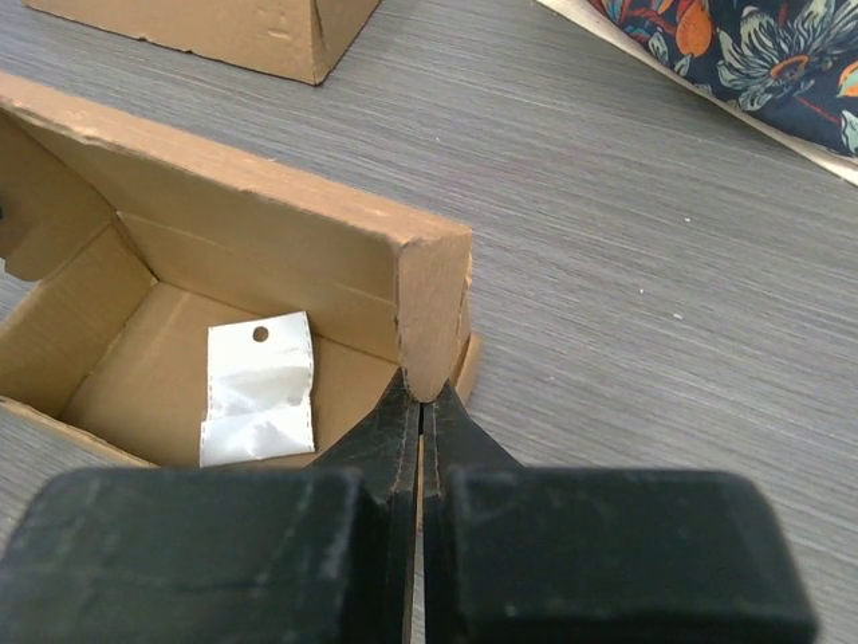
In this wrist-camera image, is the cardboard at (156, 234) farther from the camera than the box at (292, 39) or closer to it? closer
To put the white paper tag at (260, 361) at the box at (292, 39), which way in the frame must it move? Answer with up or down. up
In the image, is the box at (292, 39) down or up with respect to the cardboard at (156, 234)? up
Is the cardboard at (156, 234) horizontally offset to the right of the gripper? No.
